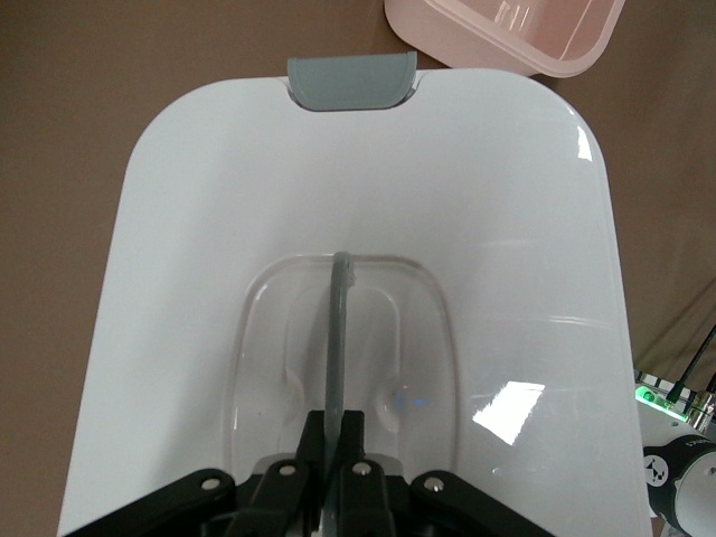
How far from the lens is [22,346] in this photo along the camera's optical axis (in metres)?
0.45

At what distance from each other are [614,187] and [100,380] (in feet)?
2.19

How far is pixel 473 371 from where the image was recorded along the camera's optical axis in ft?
0.58

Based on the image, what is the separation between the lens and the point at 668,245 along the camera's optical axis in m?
0.66

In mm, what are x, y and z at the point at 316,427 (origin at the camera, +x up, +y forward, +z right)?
(-52, 145, -15)

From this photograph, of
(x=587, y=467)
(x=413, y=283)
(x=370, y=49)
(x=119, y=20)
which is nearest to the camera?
(x=587, y=467)

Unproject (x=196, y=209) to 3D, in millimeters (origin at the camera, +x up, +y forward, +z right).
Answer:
(29, 197, -75)

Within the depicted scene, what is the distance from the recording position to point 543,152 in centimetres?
18.6

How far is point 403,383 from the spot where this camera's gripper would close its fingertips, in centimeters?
3.8

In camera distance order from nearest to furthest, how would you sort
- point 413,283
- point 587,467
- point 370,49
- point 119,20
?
point 587,467
point 413,283
point 119,20
point 370,49

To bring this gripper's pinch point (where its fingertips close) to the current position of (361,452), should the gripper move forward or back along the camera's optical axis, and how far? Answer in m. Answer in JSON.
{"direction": "back", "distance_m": 0.032}

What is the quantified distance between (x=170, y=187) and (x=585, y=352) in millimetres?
190

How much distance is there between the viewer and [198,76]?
46.3cm

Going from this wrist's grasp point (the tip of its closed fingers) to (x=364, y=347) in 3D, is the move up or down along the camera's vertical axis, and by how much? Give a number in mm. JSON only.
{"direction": "up", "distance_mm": 30}

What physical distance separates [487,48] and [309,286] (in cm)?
35.5

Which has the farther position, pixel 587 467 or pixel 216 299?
pixel 216 299

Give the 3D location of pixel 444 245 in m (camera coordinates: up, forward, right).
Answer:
(0.012, 0.191, 0.037)

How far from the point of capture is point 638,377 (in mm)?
663

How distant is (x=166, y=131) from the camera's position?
200mm

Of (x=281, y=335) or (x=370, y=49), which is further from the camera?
(x=370, y=49)

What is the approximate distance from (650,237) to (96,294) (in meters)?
0.75

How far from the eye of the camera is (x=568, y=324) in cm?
17.3

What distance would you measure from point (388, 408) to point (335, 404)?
41 millimetres

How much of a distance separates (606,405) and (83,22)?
0.55 m

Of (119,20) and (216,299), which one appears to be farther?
(119,20)

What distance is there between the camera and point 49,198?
0.44 meters

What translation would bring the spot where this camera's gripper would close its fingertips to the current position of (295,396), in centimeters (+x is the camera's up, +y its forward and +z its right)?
(0.9, 2.3, -1.8)
